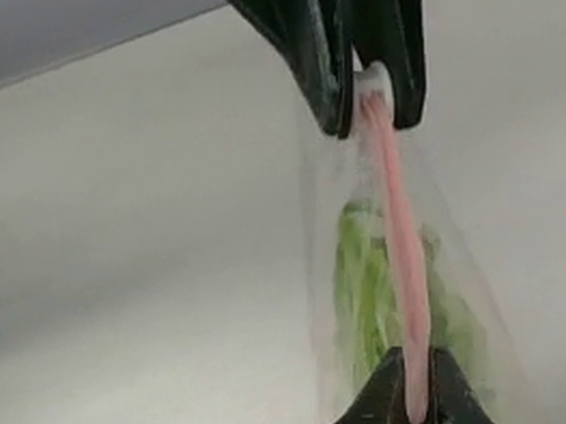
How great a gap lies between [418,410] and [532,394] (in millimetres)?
401

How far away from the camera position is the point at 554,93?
0.643 metres

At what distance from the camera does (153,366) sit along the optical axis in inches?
21.50

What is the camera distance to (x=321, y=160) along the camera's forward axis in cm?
63.7

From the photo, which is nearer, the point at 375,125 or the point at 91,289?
the point at 375,125

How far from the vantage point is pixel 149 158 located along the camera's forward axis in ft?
2.200

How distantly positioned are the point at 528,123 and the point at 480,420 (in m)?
0.554

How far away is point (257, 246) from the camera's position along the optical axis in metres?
0.594

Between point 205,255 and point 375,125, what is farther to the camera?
point 205,255

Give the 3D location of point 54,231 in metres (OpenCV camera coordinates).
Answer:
(-0.159, 0.015, 0.637)

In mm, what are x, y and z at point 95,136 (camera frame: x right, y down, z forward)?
(-142, -58, 696)

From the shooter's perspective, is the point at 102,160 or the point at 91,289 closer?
the point at 91,289

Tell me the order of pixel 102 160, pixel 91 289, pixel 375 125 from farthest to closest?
pixel 102 160, pixel 91 289, pixel 375 125

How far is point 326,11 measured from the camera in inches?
6.62

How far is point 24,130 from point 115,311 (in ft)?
0.685

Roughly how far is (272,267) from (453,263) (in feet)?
0.400

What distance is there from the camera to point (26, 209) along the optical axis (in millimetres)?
657

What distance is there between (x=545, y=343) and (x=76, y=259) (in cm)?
32.6

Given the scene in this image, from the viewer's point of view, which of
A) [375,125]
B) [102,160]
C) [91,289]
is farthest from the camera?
[102,160]

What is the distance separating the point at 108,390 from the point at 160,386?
0.032 metres

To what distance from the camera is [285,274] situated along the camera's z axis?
57.4 cm

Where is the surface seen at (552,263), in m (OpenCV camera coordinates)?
(0.177, 0.034, 0.538)

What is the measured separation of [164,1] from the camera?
0.847 meters
